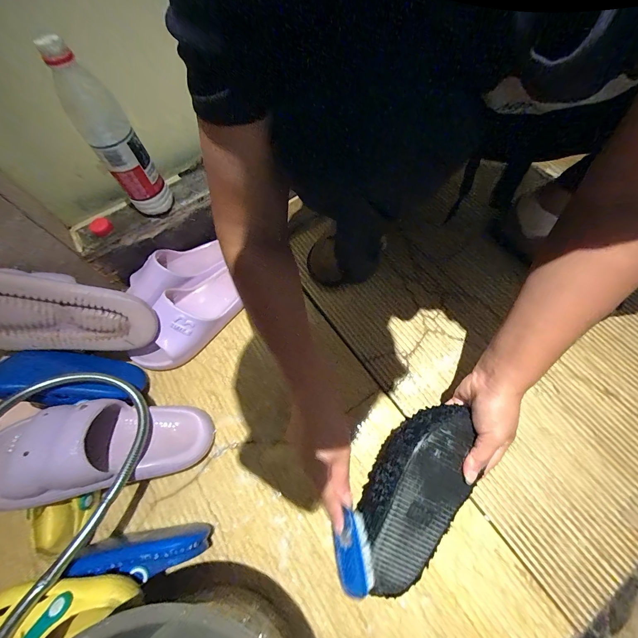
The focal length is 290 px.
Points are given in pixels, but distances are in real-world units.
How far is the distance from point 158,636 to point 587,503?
22.19 inches

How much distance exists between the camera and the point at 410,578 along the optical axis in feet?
1.125

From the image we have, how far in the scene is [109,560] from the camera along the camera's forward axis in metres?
0.326

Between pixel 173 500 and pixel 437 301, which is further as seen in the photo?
pixel 437 301

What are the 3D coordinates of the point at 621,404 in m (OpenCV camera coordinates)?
(0.453, 0.128, 0.439)

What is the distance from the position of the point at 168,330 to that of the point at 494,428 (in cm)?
46.5

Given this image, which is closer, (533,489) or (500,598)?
(500,598)

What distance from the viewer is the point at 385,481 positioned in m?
0.353

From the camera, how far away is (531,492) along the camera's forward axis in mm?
406

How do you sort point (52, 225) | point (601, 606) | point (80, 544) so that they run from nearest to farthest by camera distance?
point (80, 544)
point (601, 606)
point (52, 225)

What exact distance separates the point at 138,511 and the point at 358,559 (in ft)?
1.013

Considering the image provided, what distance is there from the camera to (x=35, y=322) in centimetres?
41.3

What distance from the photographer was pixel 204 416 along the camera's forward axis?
1.447ft

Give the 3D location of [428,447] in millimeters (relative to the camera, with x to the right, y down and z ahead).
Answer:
(129, 152, 346)

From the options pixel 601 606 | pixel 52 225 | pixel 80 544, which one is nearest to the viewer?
pixel 80 544

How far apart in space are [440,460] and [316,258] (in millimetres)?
365

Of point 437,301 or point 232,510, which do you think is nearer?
point 232,510

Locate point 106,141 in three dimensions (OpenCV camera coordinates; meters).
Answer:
(-0.285, -0.238, 0.393)

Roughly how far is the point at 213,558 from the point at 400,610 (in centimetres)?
24.5

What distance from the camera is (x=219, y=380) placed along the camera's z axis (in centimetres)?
48.5

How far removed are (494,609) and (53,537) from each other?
1.867 ft

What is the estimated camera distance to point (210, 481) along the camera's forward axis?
427mm

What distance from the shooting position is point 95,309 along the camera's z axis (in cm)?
41.7
